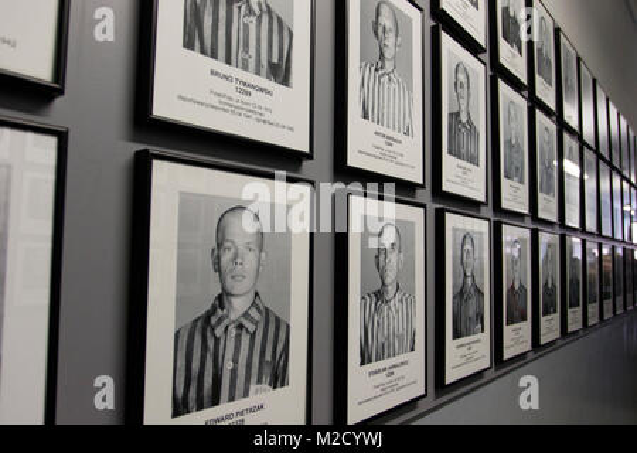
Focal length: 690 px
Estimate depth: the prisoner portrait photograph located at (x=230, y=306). 1.004 m
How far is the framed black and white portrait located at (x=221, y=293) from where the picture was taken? 0.994 m
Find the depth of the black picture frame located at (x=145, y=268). 0.889 m
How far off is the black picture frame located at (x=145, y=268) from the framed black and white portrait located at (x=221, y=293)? 0.141 m
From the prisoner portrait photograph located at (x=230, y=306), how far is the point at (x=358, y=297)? 0.320 m
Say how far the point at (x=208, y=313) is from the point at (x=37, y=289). 0.247 m
